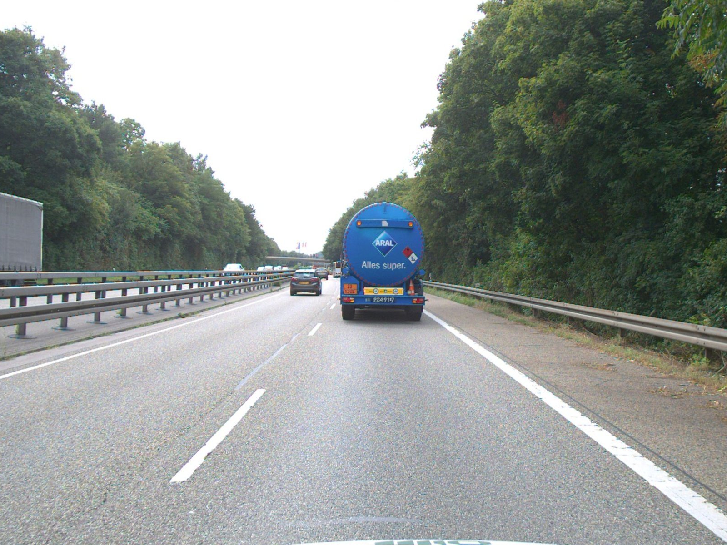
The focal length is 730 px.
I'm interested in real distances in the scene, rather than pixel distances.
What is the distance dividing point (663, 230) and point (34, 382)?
53.9 ft

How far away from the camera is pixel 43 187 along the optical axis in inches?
2020

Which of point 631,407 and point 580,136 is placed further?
point 580,136

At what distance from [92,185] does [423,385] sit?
5886 cm

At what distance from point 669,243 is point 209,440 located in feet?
53.3

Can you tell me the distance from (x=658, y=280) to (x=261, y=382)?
44.6ft

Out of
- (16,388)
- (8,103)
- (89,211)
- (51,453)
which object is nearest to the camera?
(51,453)

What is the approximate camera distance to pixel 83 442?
21.7ft

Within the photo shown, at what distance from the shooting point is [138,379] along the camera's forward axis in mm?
10196

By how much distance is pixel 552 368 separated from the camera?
1174 centimetres

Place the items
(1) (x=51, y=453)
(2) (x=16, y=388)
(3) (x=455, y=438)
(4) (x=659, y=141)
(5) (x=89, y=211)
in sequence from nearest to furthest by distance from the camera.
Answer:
(1) (x=51, y=453), (3) (x=455, y=438), (2) (x=16, y=388), (4) (x=659, y=141), (5) (x=89, y=211)

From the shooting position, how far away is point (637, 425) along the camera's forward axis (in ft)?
24.1

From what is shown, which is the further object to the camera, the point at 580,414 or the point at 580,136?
the point at 580,136

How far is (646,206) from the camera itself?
66.9 ft

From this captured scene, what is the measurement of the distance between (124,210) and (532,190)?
56.1 metres

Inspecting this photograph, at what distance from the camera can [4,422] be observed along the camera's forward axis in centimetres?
754

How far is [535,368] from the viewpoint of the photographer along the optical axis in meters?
11.7

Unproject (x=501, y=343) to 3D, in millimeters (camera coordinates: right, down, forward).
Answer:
(2983, 1458, 15712)

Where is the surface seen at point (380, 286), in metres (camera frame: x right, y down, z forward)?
(0.50, 0.39, 20.90)

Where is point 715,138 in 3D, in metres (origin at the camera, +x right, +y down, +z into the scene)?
(9.08, -3.29, 18.53)

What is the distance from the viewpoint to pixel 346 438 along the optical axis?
6.75 meters

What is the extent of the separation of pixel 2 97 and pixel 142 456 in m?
48.7

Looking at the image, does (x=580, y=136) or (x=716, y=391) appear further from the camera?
(x=580, y=136)
